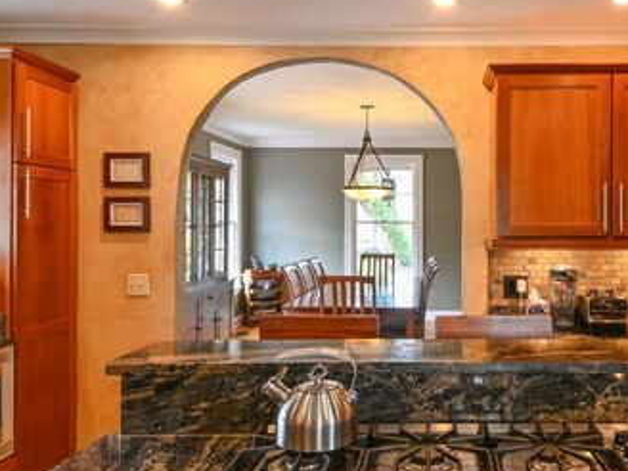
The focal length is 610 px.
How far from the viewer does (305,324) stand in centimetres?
234

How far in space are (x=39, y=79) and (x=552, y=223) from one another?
2.71 m

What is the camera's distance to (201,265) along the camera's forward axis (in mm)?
6192

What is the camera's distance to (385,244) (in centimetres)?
848

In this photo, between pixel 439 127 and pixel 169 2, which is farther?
pixel 439 127

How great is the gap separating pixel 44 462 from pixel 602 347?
3.03 meters

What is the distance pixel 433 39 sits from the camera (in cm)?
346

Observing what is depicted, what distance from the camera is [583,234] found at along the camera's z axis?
9.49 ft

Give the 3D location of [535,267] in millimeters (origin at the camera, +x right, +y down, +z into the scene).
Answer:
(1308, 187, 3435)

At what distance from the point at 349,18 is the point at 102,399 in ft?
8.40

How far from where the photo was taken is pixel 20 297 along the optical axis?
3.25 metres

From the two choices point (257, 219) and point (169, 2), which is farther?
point (257, 219)

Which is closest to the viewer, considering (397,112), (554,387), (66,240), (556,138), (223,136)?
(554,387)

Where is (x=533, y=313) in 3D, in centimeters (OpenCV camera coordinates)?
(118, 42, 314)

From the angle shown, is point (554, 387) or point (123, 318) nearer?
point (554, 387)

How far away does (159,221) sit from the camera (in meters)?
3.74

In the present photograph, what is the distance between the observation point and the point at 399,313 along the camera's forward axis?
481 cm

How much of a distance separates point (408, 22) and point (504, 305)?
1.70 m

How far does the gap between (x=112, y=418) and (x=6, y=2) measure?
228 centimetres

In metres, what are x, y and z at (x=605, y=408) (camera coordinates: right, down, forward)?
(0.74, 0.44, 1.44)

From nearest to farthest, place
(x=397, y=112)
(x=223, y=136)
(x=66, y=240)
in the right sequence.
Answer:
1. (x=66, y=240)
2. (x=397, y=112)
3. (x=223, y=136)

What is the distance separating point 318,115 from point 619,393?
5.55 m

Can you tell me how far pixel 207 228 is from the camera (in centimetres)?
632
